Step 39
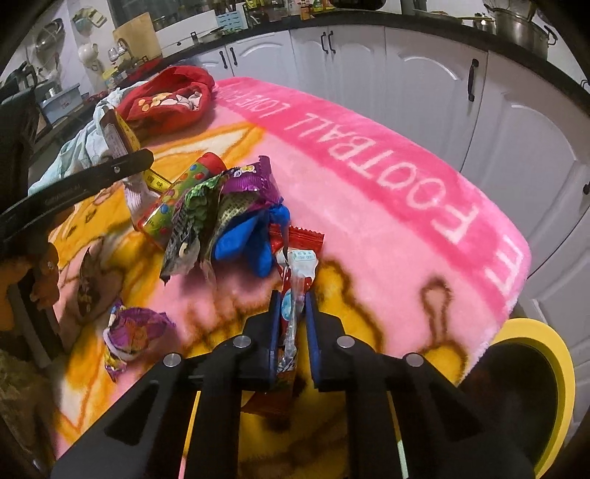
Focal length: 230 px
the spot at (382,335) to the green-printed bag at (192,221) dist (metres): 0.119
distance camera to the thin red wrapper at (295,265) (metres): 0.124
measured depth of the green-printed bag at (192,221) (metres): 0.115
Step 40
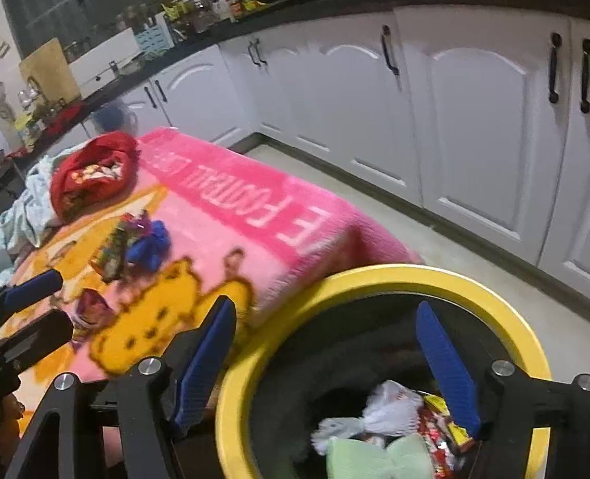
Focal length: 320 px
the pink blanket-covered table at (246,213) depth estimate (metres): 0.360
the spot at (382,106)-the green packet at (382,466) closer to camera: green packet at (382,466)
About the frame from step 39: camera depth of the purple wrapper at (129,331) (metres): 0.092
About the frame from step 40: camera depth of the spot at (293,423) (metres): 0.332
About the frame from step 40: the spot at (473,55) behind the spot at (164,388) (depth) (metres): 0.377
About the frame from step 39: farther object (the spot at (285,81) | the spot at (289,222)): spot at (285,81)
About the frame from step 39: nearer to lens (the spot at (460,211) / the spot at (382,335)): spot at (382,335)
